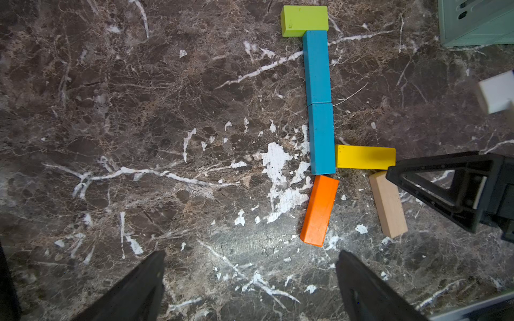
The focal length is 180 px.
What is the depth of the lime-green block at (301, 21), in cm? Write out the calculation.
Real size ≈ 6.4 cm
Edge pixels: (280, 21), (328, 21)
Size in pixels = 328 − 280 = 48 px
Depth = focal length × real size / size in pixels = 180 × 6.4 / 48 = 24.0 cm
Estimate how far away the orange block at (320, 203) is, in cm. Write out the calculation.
Real size ≈ 9.0 cm
Edge pixels: (310, 244), (328, 177)
Size in pixels = √((328 − 310)² + (244 − 177)²) = 69 px
Depth = focal length × real size / size in pixels = 180 × 9.0 / 69 = 23.5 cm
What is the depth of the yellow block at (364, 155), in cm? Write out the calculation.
Real size ≈ 2.9 cm
Edge pixels: (364, 168), (365, 146)
Size in pixels = √((365 − 364)² + (168 − 146)²) = 22 px
Depth = focal length × real size / size in pixels = 180 × 2.9 / 22 = 23.7 cm
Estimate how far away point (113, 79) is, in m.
0.220
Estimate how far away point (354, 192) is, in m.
0.271
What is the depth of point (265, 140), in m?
0.249
